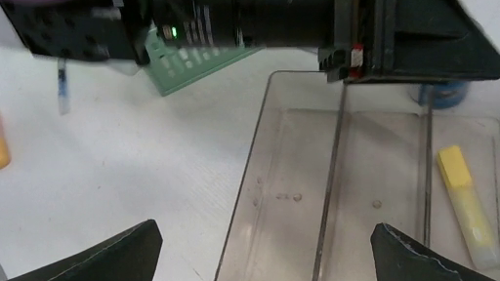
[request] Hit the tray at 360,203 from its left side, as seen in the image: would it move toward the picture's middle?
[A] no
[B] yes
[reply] A
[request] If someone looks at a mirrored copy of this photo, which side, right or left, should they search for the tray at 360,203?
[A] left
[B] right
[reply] A
